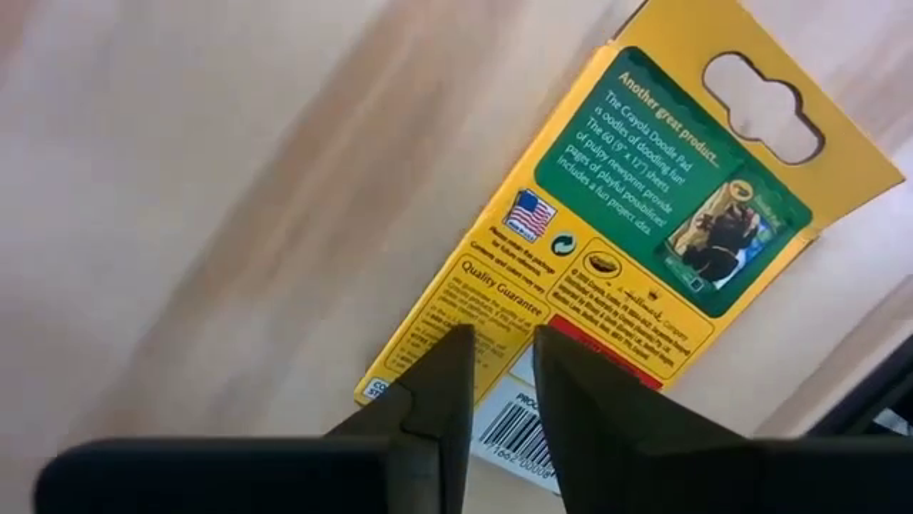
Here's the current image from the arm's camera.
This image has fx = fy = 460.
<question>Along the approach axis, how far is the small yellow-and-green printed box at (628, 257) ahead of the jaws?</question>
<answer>11 mm</answer>
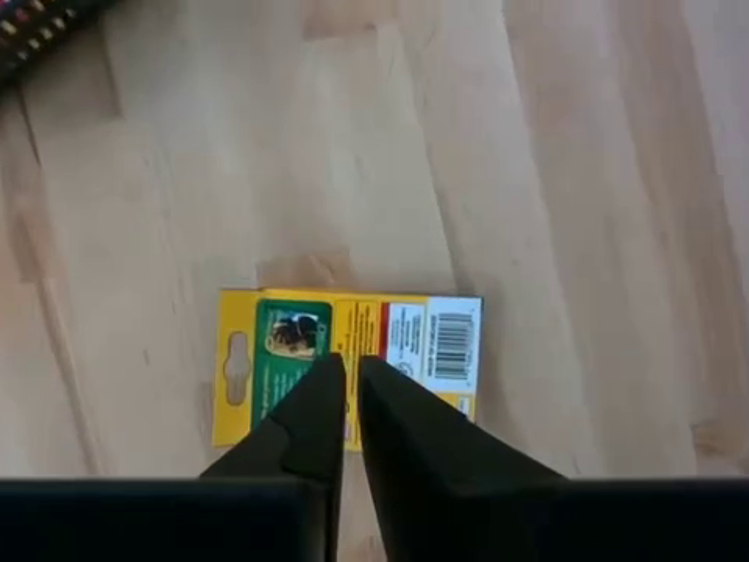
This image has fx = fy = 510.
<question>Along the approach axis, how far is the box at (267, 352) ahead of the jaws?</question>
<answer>105 mm</answer>
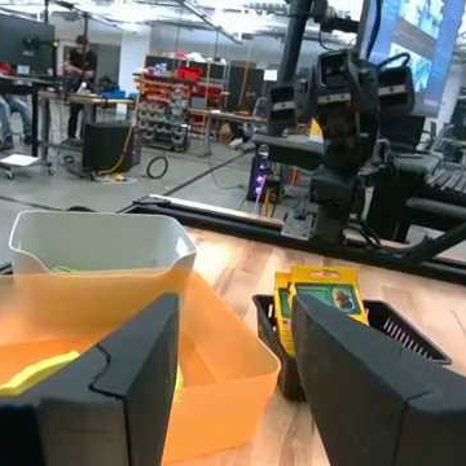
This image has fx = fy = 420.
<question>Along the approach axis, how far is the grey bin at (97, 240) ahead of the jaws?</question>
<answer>372 mm</answer>
